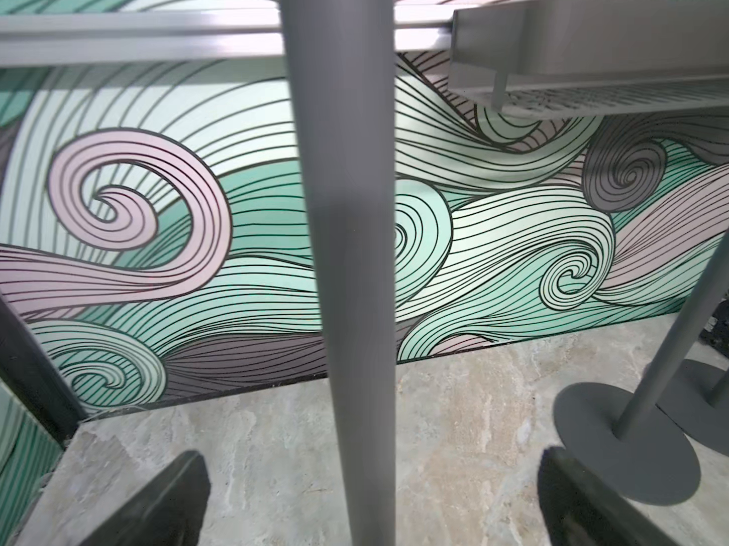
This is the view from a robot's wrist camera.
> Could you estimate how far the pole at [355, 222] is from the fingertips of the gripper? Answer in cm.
Approx. 6.5 centimetres.
